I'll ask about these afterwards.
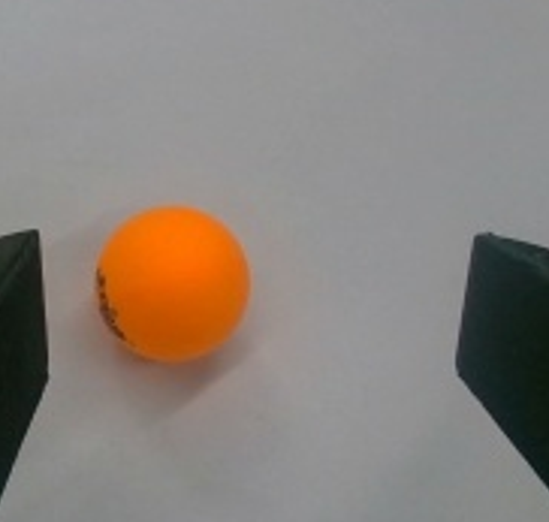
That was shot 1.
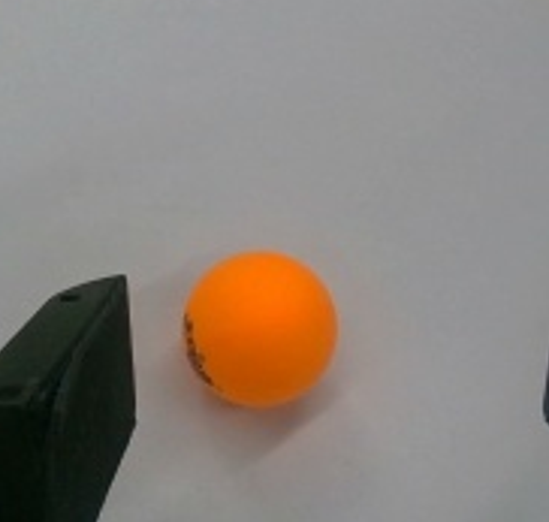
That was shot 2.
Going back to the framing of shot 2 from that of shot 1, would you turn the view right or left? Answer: Left.
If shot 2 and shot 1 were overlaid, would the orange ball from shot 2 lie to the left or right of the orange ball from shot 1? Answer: Right.
